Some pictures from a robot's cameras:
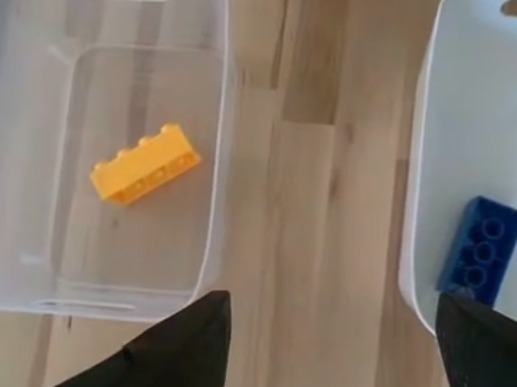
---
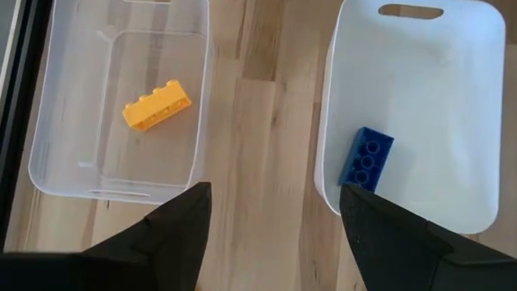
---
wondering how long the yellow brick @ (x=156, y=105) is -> 0.065 m
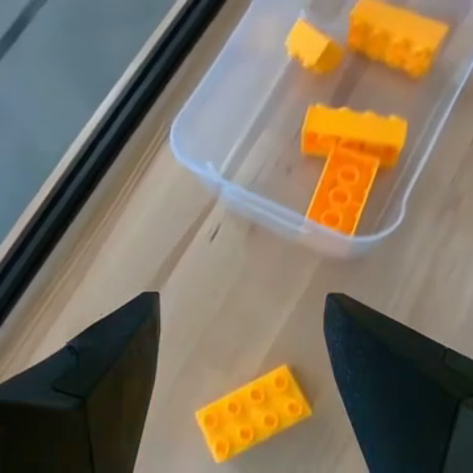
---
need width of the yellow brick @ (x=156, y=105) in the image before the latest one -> 0.031 m
